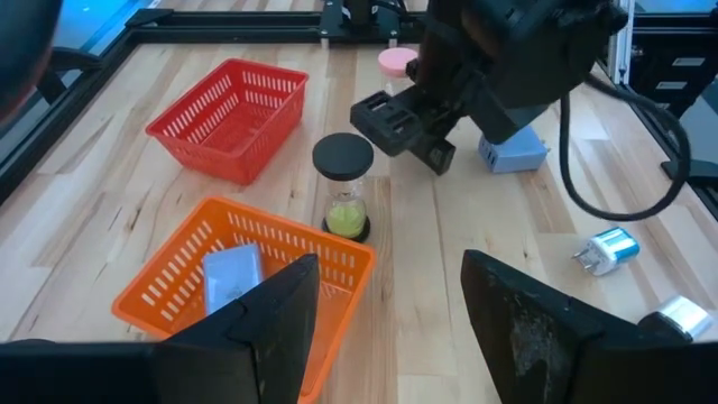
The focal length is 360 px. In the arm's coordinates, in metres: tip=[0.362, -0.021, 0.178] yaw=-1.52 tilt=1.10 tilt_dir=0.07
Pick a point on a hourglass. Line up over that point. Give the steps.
Hourglass: at (342, 185)
Going straight down, the gripper lands: below the image
Gap right in the image ≈ -0.029 m
Gap up in the image ≈ 0.146 m
Image right, in the arm's axes = (cos(yaw), sin(yaw)) = (cos(-1.52), sin(-1.52)) = (0.051, -0.999)
Image up, in the arm's axes = (-sin(yaw), cos(yaw)) = (0.999, 0.051)
Move = gap right × image right + gap up × image up = -0.029 × (0.051, -0.999) + 0.146 × (0.999, 0.051) = (0.144, 0.036) m
Target = tip + move = (0.362, -0.021) + (0.144, 0.036) = (0.506, 0.015) m
Distance to move = √(0.144² + 0.036²) = 0.148 m
Lined up already (within 0.02 m)? 0.148 ≥ 0.02, so no
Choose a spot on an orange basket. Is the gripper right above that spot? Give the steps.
Orange basket: at (180, 286)
Going straight down, the gripper lands: below the image
Gap right in the image ≈ -0.161 m
Gap up in the image ≈ 0.089 m
Image right, in the arm's axes = (cos(yaw), sin(yaw)) = (cos(-1.52), sin(-1.52)) = (0.051, -0.999)
Image up, in the arm's axes = (-sin(yaw), cos(yaw)) = (0.999, 0.051)
Move = gap right × image right + gap up × image up = -0.161 × (0.051, -0.999) + 0.089 × (0.999, 0.051) = (0.081, 0.165) m
Target = tip + move = (0.362, -0.021) + (0.081, 0.165) = (0.443, 0.144) m
Distance to move = √(0.081² + 0.165²) = 0.184 m
Lined up (within 0.02 m)? 0.184 ≥ 0.02, so no
